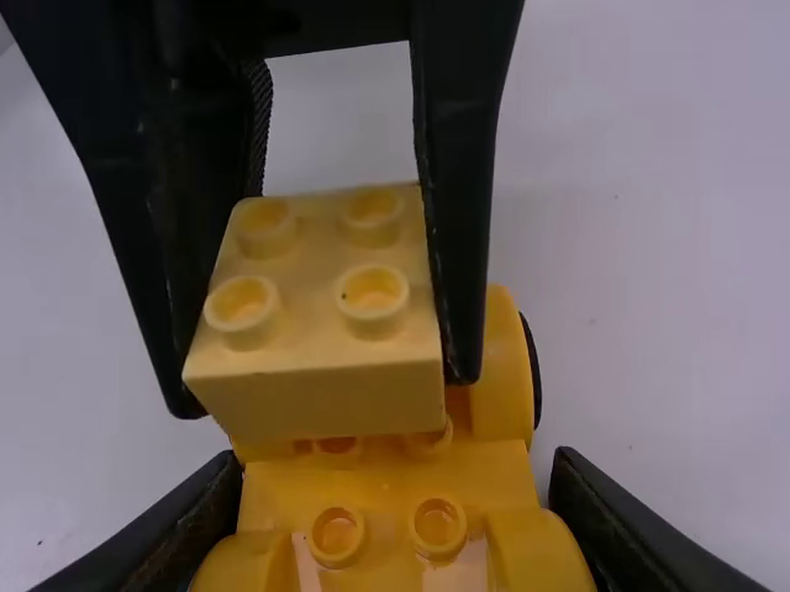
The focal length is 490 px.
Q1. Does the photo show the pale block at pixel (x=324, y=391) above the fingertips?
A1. yes

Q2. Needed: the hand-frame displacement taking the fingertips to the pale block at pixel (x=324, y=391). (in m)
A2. 0.010 m left; 0.034 m up; 0.018 m back

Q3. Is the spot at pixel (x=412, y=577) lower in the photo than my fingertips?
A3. yes

